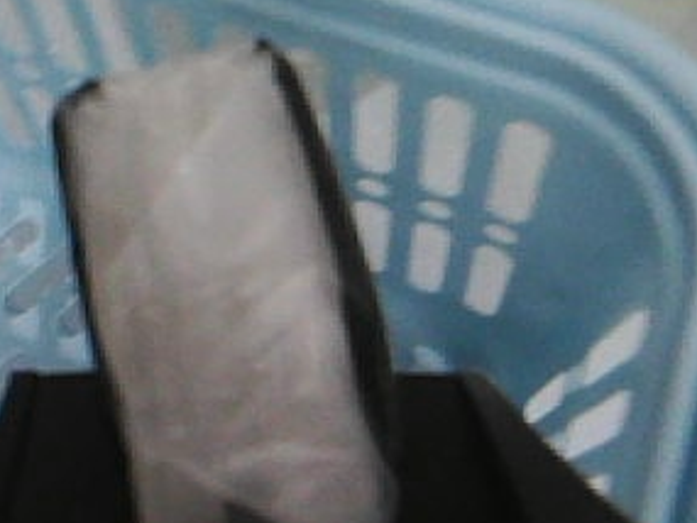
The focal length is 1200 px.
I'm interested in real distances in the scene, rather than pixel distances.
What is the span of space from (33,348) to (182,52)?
155mm

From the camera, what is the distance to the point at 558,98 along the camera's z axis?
27.3 centimetres

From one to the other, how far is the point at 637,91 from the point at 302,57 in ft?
0.277

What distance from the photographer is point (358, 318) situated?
0.094 metres

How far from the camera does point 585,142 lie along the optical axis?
0.915 feet

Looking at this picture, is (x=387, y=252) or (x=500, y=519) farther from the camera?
(x=387, y=252)

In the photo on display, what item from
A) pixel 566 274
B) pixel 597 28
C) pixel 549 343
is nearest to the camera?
pixel 597 28

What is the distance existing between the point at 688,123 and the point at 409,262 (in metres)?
0.144

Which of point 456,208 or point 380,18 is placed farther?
point 456,208

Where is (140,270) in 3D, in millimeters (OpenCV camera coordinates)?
(-16, 1, 93)

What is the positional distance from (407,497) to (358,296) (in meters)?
0.017

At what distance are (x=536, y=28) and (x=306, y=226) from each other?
180mm

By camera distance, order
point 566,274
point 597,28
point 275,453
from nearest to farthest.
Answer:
point 275,453 → point 597,28 → point 566,274

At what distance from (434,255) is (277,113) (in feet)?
0.928

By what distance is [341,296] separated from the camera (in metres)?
0.094

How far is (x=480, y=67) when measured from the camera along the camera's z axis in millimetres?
276

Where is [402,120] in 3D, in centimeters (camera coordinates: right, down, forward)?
(1.4, -3.6, 30.7)

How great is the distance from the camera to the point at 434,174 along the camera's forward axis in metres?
0.333

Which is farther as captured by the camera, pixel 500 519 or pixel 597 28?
pixel 597 28

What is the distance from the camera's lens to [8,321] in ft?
1.402

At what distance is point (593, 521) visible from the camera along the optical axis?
0.092 meters

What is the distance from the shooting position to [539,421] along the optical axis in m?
0.362

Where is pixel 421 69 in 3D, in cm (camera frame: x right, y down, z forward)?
(1.7, -4.5, 28.2)
